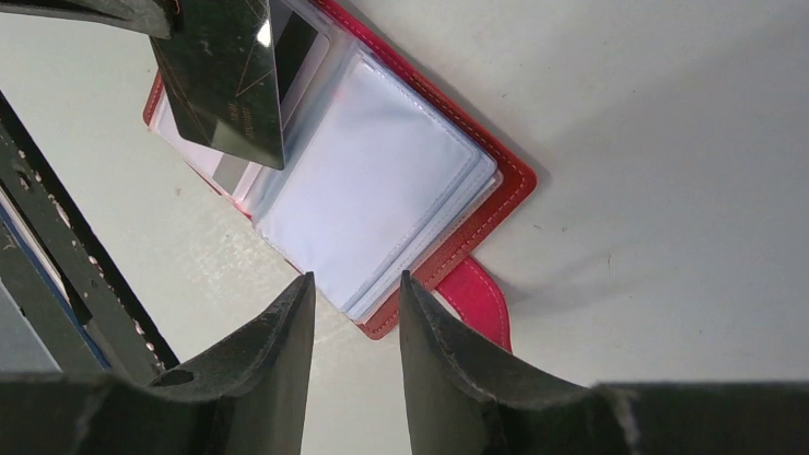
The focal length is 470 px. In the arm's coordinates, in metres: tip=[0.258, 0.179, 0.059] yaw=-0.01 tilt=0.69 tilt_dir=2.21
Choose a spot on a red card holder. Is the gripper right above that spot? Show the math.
Red card holder: pixel (450, 275)
Going straight down, the gripper lands at: (400, 243)
Gap right in the picture ≈ 0.018 m
Gap up in the picture ≈ -0.013 m
Picture right, in the arm's axes = (cos(yaw), sin(yaw)) = (cos(-0.01), sin(-0.01)) = (1.000, -0.010)
Picture up, in the arm's axes = (-sin(yaw), cos(yaw)) = (0.010, 1.000)
Move = gap right × picture right + gap up × picture up = 0.018 × (1.000, -0.010) + (-0.013) × (0.010, 1.000) = (0.018, -0.013) m
Target = tip + move = (0.258, 0.179) + (0.018, -0.013) = (0.276, 0.166) m
Distance to move = √(0.018² + (-0.013)²) = 0.022 m
Lined up (within 0.02 m)? 0.022 ≥ 0.02, so no
